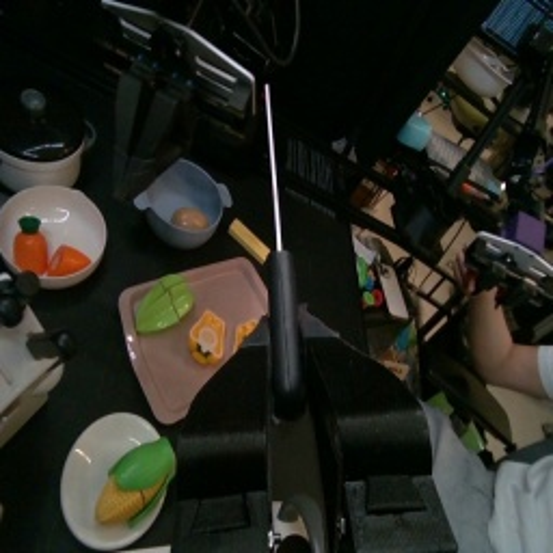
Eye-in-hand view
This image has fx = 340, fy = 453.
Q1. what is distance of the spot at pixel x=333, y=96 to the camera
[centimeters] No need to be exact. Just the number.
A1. 72

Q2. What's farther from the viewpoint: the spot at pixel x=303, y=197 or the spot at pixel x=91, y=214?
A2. spot at pixel x=303, y=197

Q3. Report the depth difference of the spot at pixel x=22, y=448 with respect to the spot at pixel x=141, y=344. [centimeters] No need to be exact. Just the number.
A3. -9

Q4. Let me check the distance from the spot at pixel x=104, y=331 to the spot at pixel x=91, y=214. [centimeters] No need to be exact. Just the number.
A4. 12

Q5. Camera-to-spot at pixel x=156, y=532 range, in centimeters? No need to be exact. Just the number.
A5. 33

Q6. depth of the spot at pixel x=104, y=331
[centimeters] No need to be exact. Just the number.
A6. 40

